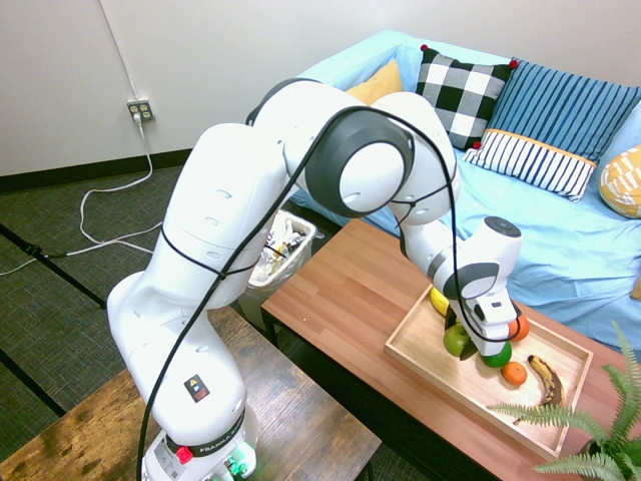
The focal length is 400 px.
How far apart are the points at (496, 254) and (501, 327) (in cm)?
15.6
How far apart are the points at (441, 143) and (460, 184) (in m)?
0.085
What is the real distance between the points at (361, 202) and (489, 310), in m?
0.483
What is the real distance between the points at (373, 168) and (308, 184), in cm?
6.6
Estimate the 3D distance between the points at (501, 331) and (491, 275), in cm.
14.0
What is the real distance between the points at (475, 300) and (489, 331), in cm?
6.1
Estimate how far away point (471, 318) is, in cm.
80.9
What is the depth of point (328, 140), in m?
0.362
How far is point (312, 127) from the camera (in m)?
0.384
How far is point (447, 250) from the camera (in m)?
0.691
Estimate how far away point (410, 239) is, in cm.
74.0
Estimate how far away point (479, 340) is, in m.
0.786
